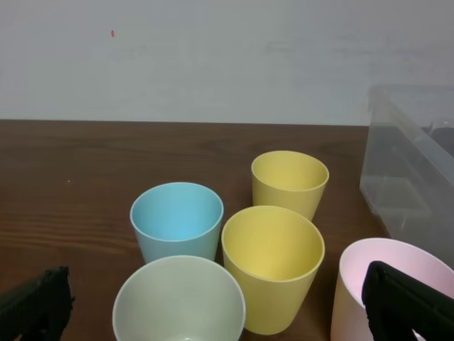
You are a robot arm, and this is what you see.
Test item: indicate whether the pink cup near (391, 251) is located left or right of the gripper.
Right.
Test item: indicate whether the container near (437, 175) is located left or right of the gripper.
Right.
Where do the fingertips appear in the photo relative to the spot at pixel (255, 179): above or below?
Below.
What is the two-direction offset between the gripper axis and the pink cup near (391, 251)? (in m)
0.134 m to the right, 0.080 m down.
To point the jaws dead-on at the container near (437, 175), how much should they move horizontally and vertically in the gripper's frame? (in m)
0.168 m to the right, 0.030 m down.
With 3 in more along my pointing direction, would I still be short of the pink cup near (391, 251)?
Yes.
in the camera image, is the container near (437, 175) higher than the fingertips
Yes.
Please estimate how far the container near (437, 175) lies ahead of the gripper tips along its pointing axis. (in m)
Approx. 0.131 m.
